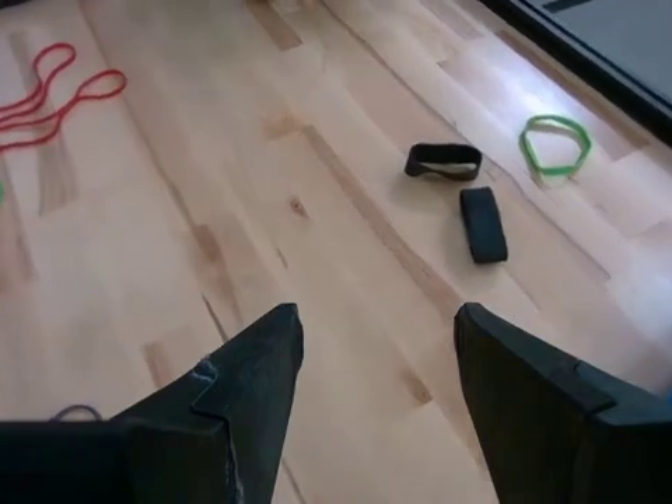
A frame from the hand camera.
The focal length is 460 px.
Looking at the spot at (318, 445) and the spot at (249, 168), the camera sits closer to the spot at (318, 445).
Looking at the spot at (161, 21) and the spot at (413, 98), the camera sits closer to the spot at (413, 98).
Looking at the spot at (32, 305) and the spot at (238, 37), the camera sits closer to the spot at (32, 305).
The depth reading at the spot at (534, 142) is 352 mm.
